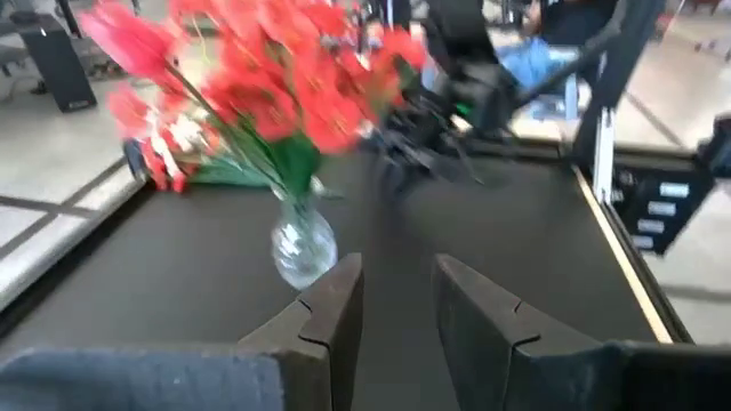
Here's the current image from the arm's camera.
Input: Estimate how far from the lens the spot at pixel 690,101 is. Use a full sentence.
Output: Looking through the camera, the spot at pixel 690,101 is about 292.7 centimetres away.
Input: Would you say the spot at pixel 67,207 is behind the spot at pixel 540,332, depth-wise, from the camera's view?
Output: Yep.
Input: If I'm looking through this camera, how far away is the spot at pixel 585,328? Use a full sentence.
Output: The depth at the spot at pixel 585,328 is 41.2 centimetres.
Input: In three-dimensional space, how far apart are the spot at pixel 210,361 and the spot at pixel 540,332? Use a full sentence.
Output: The spot at pixel 210,361 and the spot at pixel 540,332 are 5.3 centimetres apart.
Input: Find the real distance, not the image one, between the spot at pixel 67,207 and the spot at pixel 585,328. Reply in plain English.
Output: Straight-line distance, the spot at pixel 67,207 to the spot at pixel 585,328: 239.0 centimetres.
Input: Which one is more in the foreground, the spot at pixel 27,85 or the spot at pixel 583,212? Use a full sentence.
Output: The nearer to the camera, of the spot at pixel 27,85 and the spot at pixel 583,212, is the spot at pixel 583,212.
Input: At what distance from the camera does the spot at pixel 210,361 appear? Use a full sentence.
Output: The depth of the spot at pixel 210,361 is 3.4 centimetres.
